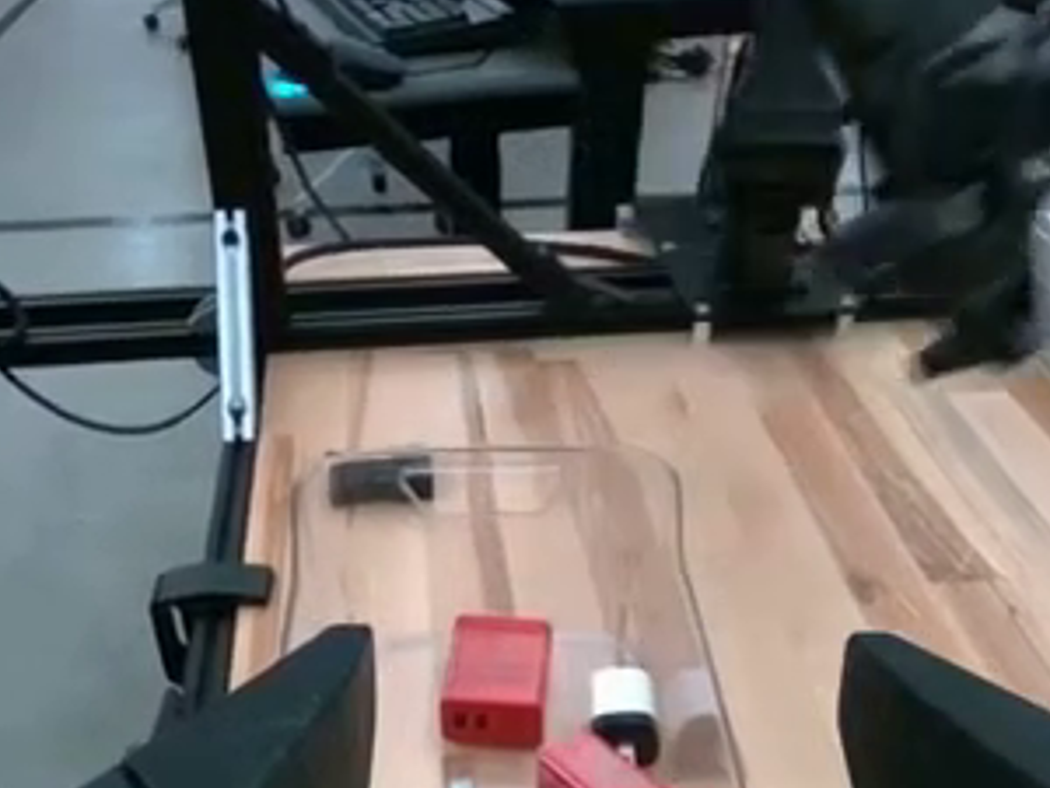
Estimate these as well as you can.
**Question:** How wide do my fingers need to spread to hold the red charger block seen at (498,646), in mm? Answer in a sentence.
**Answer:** The real width of the red charger block seen at (498,646) is roughly 44 mm.

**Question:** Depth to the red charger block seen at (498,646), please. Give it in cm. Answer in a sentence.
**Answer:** The distance from the camera to the red charger block seen at (498,646) is 52.6 cm.

